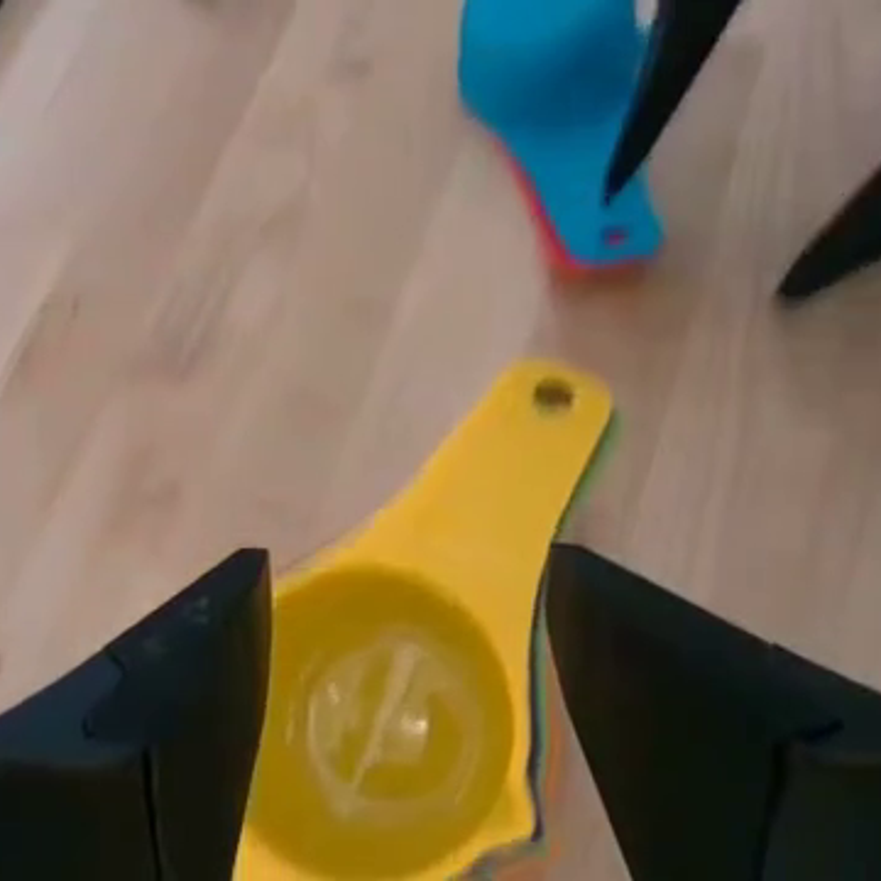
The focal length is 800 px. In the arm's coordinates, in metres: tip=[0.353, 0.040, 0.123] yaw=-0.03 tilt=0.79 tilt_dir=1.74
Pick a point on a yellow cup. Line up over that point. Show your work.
Yellow cup: at (392, 796)
Where the gripper would land: (455, 672)
Offset right in the picture ~ -0.016 m
Offset up in the picture ~ -0.026 m
Picture right, in the arm's axes = (cos(yaw), sin(yaw)) = (cos(-0.03), sin(-0.03)) = (1.000, -0.030)
Picture up, in the arm's axes = (-sin(yaw), cos(yaw)) = (0.030, 1.000)
Move = offset right * picture right + offset up * picture up = -0.016 * (1.000, -0.030) + (-0.026) * (0.030, 1.000) = (-0.017, -0.026) m
Target = tip + move = (0.353, 0.040) + (-0.017, -0.026) = (0.336, 0.014) m
Distance to move = sqrt((-0.017)**2 + (-0.026)**2) = 0.031 m
Already lined up (within 0.02 m)? 0.031 >= 0.02, so no
